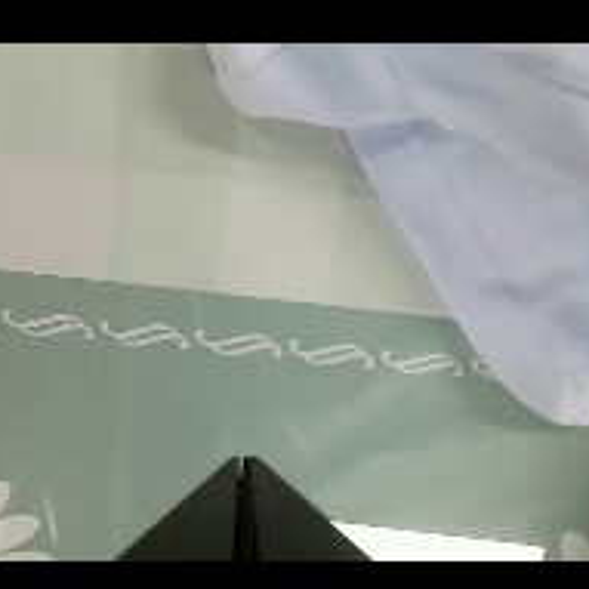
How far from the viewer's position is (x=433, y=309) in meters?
0.279

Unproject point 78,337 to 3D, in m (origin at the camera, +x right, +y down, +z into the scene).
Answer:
(-0.083, 0.016, 0.265)

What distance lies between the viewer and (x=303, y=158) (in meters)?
0.253

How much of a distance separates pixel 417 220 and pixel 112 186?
111 millimetres

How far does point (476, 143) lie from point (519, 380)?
97 mm

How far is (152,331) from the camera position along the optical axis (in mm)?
268

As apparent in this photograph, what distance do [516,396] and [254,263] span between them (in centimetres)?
12.2

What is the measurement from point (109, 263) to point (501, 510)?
0.199 meters

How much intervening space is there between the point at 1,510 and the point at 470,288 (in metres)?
0.212

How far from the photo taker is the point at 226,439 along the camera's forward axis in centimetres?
28.8

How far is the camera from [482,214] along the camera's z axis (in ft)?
0.878

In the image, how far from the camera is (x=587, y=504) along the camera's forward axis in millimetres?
317

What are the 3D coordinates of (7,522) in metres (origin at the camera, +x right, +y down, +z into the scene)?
(-0.122, 0.097, 0.288)

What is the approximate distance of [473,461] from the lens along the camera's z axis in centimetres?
30.4

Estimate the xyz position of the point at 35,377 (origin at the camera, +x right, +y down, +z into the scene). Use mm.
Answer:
(-101, 32, 269)

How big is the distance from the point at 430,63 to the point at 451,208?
51 mm

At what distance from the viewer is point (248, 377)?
0.916 ft

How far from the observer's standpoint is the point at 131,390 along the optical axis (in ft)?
0.903
